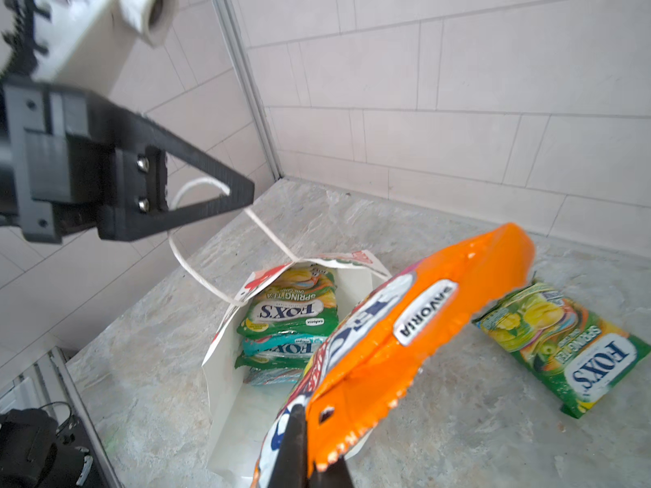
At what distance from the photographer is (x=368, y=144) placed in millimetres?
677

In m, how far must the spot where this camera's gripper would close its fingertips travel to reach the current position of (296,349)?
0.289

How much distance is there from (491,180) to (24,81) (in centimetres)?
63.2

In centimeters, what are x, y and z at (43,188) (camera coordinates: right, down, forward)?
(-14.5, -2.7, 13.3)

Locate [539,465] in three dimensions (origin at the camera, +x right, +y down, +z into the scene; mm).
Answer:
(246, 238, 315)

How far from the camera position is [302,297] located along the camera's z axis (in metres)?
0.396

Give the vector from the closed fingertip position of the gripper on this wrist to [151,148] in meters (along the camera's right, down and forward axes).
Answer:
(-0.103, -0.113, 0.079)

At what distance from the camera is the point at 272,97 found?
0.774 m

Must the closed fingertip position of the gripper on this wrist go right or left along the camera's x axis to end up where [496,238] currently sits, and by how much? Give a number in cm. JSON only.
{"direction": "right", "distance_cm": 7.0}

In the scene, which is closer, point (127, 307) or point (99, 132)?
point (99, 132)

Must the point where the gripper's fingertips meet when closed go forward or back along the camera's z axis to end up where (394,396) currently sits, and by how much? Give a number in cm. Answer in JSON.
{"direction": "back", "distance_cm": 1.9}

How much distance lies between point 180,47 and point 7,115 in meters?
0.655

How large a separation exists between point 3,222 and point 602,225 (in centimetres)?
73.3

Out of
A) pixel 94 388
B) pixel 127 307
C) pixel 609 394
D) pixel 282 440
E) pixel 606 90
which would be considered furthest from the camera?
pixel 127 307

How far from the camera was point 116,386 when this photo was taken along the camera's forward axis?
47.9cm

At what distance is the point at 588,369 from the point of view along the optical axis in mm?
352

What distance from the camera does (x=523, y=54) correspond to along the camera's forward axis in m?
0.433

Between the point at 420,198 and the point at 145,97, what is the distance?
66.4 cm

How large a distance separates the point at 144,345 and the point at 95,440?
0.541 feet

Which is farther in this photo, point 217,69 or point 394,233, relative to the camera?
point 217,69

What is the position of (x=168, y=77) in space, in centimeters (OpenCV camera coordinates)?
(-36.5, -35.6, 63.4)

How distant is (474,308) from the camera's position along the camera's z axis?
0.087 meters

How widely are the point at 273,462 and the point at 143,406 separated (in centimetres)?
52.5

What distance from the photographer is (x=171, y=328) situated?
0.553m

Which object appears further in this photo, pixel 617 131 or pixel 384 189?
pixel 384 189

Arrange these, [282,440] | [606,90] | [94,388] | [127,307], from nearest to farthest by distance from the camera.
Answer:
[282,440] < [606,90] < [94,388] < [127,307]

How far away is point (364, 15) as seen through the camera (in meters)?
0.525
